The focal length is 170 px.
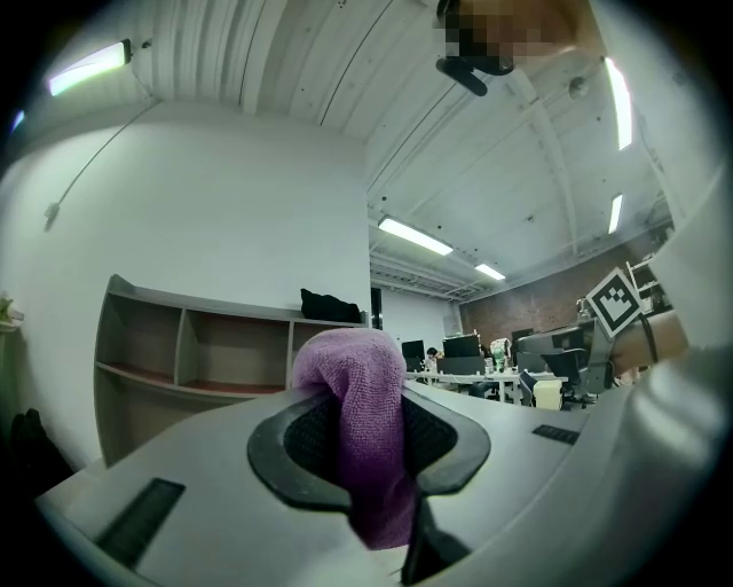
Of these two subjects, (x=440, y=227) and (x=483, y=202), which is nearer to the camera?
(x=483, y=202)

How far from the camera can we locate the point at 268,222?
2.174ft

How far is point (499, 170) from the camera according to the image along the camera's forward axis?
141.7cm

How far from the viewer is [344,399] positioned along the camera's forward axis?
0.259 feet

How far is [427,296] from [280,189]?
195.08 inches

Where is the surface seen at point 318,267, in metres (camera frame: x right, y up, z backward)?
(-0.200, 0.109, -0.721)

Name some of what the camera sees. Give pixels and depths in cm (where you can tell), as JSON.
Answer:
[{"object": "cloth", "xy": [356, 425], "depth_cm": 7.3}, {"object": "shelf", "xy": [195, 367]}]

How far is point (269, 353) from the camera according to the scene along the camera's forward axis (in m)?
0.529

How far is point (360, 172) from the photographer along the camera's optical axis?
1106 mm

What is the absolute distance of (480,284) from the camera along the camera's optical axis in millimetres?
4432

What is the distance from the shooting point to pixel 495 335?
420.7 centimetres

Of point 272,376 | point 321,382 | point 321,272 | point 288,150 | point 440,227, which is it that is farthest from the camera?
point 440,227

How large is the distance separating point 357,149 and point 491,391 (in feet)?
13.017

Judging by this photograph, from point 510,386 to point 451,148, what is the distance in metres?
3.839

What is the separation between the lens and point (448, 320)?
4943mm

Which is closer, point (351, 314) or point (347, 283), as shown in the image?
point (351, 314)

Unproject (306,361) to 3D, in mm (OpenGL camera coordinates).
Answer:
(-35, -40, -94)

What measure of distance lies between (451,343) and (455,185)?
7.208 ft
